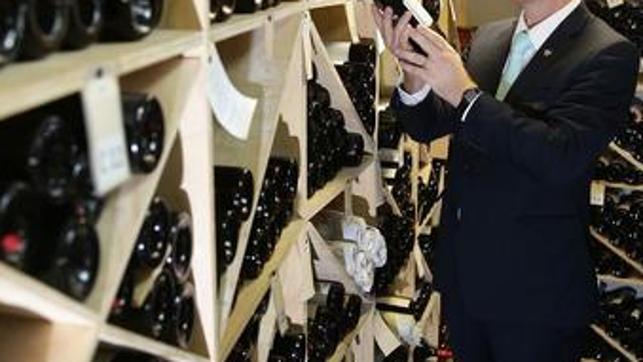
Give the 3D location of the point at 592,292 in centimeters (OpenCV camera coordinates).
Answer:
(70, 29, 228)

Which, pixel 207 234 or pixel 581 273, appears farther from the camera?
pixel 581 273

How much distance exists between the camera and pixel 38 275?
991 mm

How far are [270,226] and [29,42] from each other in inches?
37.4

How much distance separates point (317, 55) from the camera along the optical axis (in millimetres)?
2236

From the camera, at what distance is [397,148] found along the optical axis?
296 centimetres

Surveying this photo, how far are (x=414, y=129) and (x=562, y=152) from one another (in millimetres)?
511

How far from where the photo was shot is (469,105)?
6.62 feet

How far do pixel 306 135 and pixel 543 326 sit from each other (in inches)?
31.2

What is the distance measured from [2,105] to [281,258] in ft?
3.69

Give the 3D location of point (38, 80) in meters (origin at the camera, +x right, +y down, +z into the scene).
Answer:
(-0.29, -0.10, 0.88)

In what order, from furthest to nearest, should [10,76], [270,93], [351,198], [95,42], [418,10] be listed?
[351,198] > [418,10] > [270,93] > [95,42] > [10,76]

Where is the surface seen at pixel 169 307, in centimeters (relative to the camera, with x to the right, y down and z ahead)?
(-24, 20, 135)

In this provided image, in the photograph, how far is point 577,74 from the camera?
2.12 metres

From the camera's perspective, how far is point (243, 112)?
1.53 meters

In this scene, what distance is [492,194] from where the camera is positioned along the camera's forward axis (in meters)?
2.25

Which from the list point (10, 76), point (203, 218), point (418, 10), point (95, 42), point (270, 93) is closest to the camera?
point (10, 76)

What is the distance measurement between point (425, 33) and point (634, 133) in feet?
8.45

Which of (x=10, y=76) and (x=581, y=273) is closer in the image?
(x=10, y=76)

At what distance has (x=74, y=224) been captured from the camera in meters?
1.03

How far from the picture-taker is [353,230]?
256 cm

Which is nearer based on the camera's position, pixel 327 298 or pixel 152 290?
pixel 152 290

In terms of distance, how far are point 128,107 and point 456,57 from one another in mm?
1110
